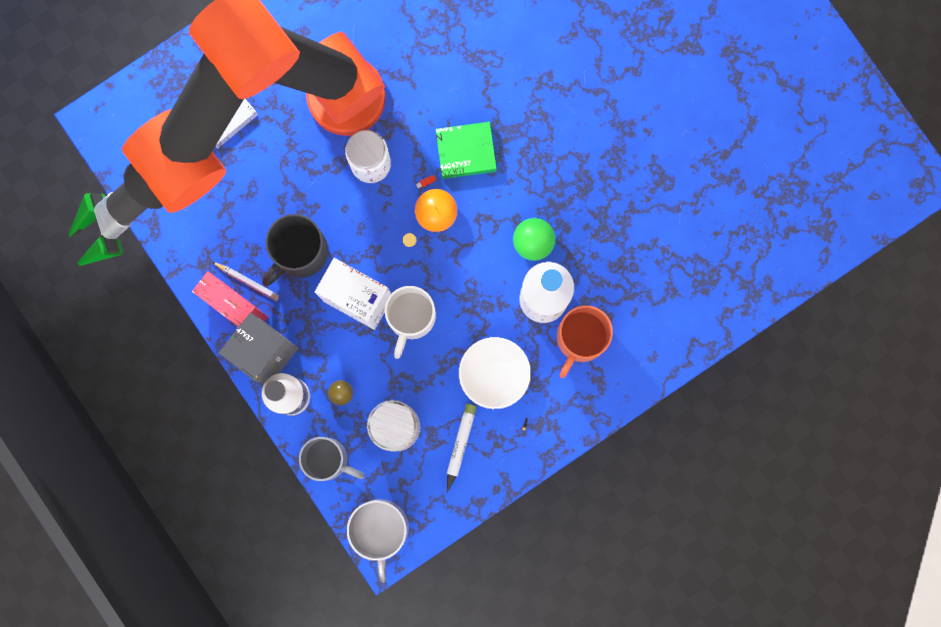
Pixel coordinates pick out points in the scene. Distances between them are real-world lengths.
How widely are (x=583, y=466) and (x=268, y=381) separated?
93.9cm

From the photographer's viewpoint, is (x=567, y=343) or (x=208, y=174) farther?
(x=567, y=343)

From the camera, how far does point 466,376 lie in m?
2.761

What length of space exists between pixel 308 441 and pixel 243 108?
54.4 centimetres

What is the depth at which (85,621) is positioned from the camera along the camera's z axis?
3.359 metres

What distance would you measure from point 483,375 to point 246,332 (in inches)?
15.85

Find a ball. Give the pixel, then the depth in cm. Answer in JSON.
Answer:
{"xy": [534, 239], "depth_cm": 272.6}

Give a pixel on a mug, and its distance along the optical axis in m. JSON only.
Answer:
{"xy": [409, 314], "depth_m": 2.779}

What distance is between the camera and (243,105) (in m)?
2.783

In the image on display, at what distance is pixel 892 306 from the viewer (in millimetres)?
3406

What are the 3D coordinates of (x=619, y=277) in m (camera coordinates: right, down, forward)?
(0.236, -0.057, 2.788)

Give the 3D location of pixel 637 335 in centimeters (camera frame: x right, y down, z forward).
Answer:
(26.5, 3.5, 278.0)

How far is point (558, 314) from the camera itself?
268.9 centimetres

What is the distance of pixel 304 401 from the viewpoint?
269.3 centimetres

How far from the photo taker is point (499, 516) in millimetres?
3374

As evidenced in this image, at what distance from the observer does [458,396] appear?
2773mm

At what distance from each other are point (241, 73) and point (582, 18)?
84.6 cm

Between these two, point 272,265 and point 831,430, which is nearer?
point 272,265

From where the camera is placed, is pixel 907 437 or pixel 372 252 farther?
pixel 907 437
